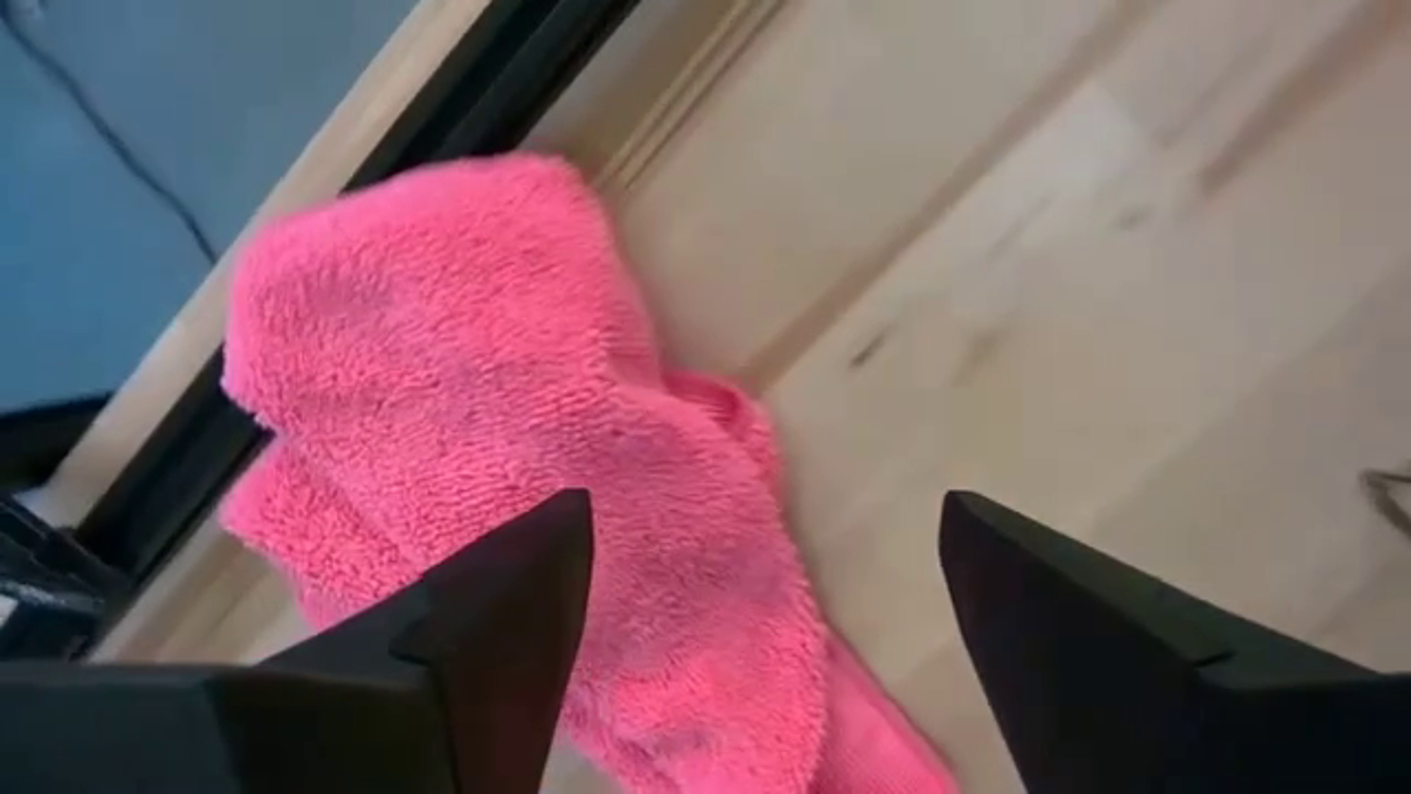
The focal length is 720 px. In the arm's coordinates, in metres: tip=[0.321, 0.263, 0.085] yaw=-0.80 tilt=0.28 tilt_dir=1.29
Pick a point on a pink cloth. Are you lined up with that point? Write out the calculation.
Pink cloth: pixel (530, 462)
Going straight down, the gripper lands at: (794, 438)
Error right in the picture ≈ -0.061 m
Error up in the picture ≈ -0.001 m
Picture right, in the arm's axes = (cos(yaw), sin(yaw)) = (cos(-0.80), sin(-0.80)) = (0.697, -0.717)
Picture up, in the arm's axes = (-sin(yaw), cos(yaw)) = (0.717, 0.697)
Move = error right × picture right + error up × picture up = -0.061 × (0.697, -0.717) + (-0.001) × (0.717, 0.697) = (-0.043, 0.043) m
Target = tip + move = (0.321, 0.263) + (-0.043, 0.043) = (0.278, 0.306) m
Distance to move = √((-0.043)² + 0.043²) = 0.061 m
Lined up (within 0.02 m)? 0.061 ≥ 0.02, so no
